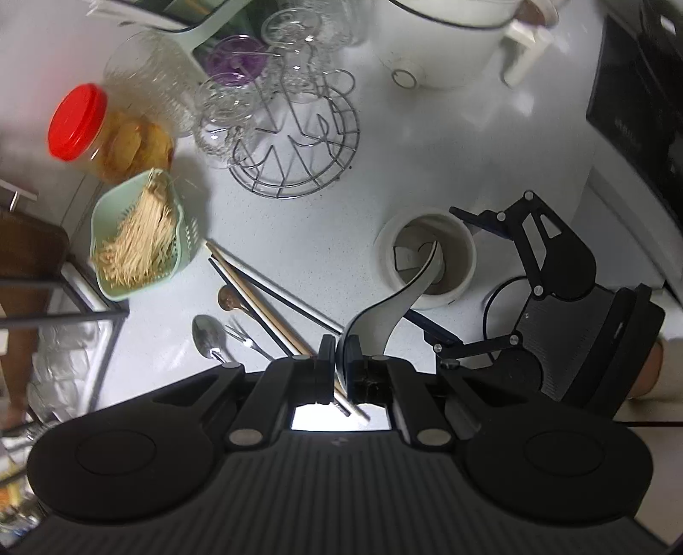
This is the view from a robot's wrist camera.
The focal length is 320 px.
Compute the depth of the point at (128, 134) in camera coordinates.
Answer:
29.7 cm from the camera.
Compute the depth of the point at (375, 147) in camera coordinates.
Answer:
37.0 cm from the camera.
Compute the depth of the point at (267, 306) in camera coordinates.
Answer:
36.4 cm from the camera.
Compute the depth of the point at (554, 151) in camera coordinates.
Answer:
35.8 cm from the camera.
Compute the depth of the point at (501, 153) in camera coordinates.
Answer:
36.2 cm from the camera.
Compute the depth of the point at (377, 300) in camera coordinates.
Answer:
35.8 cm from the camera.
